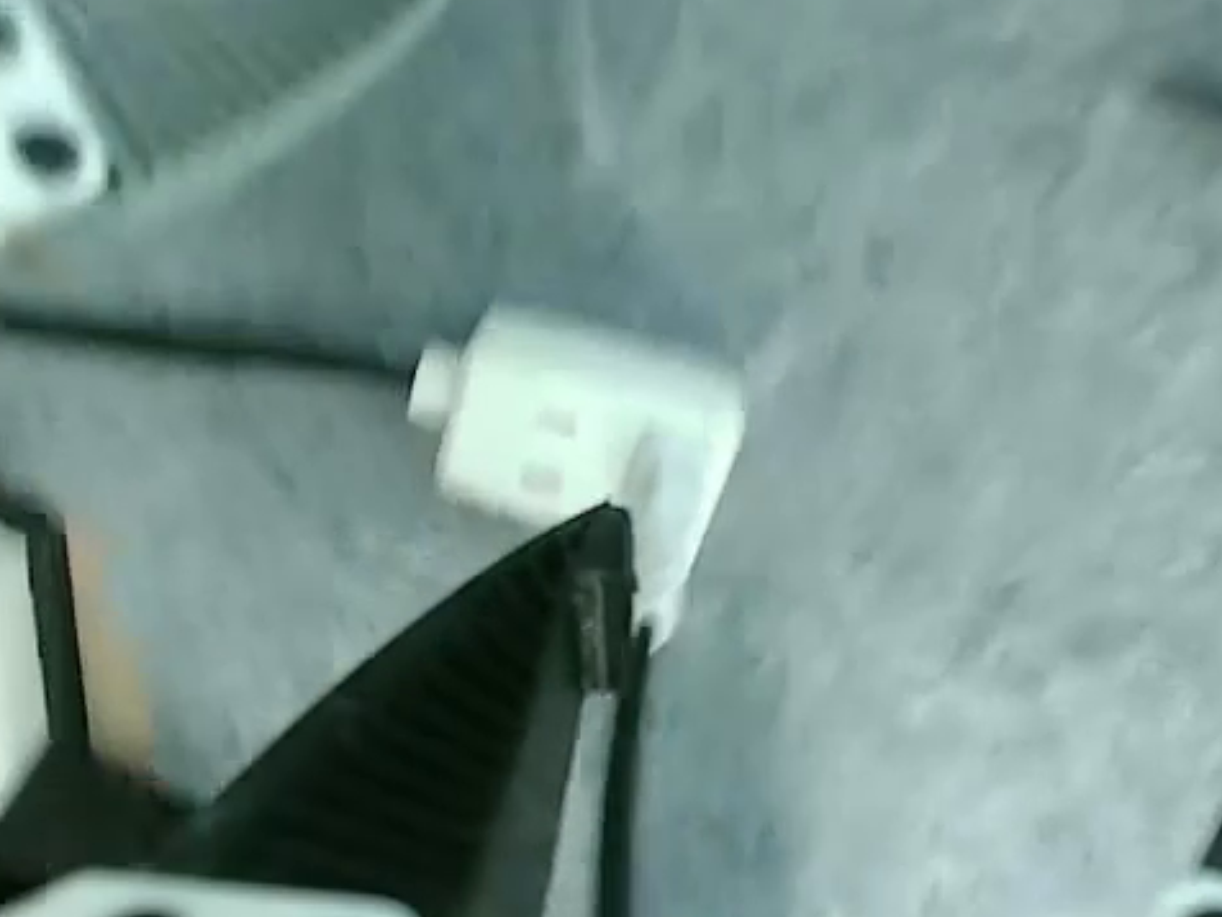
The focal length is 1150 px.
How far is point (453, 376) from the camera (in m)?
0.194
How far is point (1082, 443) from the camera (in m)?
0.215
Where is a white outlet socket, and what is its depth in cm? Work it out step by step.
Pixel: (578, 435)
Edges: (409, 404), (711, 514)
Size in the image = sqrt((711 - 409)^2 + (514 - 404)^2) = 321 px
True size ≈ 5.6 cm
Depth = focal length * true size / size in the image = 1150 * 5.6 / 321 = 20.1 cm
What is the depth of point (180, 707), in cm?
24.3
